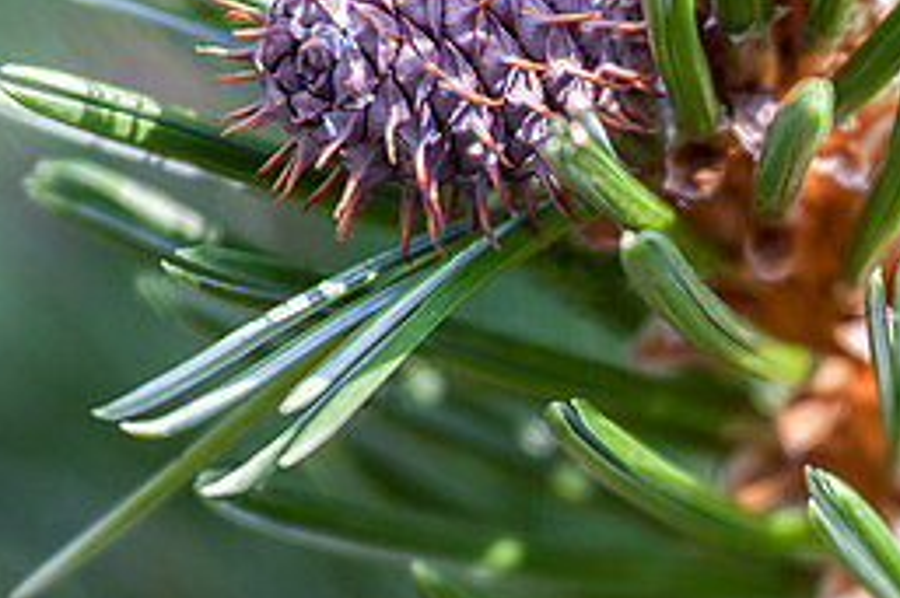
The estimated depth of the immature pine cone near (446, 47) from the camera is 20.3 centimeters.
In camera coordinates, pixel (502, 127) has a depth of 20.5 centimeters.
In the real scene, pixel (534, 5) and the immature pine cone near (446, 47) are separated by 0.5 centimeters, point to point.
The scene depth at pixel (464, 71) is 20.3 centimeters.
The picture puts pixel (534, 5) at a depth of 20.5 centimeters.
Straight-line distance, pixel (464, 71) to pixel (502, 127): 0.3 centimeters.
